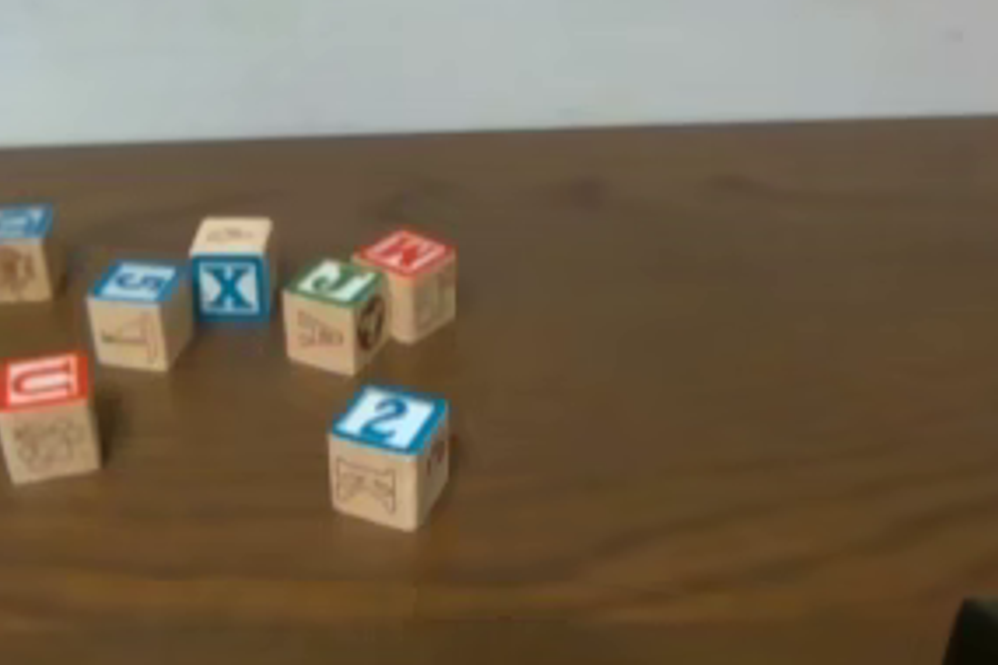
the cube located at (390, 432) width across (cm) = 3.8
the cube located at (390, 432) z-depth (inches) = 13.6
